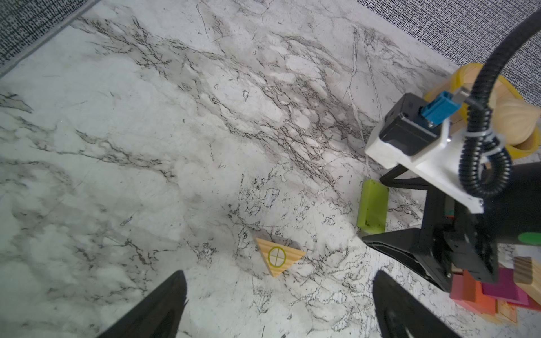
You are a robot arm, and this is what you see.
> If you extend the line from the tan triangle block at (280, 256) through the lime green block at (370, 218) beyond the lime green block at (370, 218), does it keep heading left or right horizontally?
right
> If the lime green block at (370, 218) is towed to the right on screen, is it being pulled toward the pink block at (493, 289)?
yes
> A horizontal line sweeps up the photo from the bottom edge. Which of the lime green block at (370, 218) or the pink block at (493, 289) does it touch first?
the pink block
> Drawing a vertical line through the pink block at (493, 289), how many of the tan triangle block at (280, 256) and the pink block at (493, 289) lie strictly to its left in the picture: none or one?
one
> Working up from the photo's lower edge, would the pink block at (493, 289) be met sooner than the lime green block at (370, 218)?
yes
